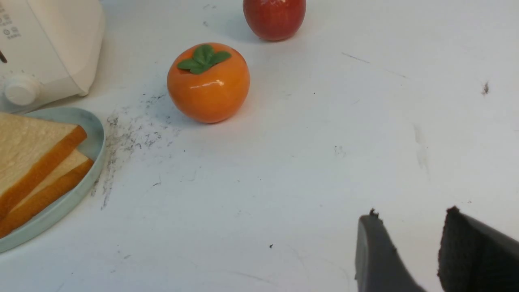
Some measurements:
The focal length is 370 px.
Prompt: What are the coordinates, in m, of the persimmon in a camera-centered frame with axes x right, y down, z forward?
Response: (-0.057, -0.074, 0.351)

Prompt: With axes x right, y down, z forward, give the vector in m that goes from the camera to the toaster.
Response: (-0.231, -0.132, 0.394)

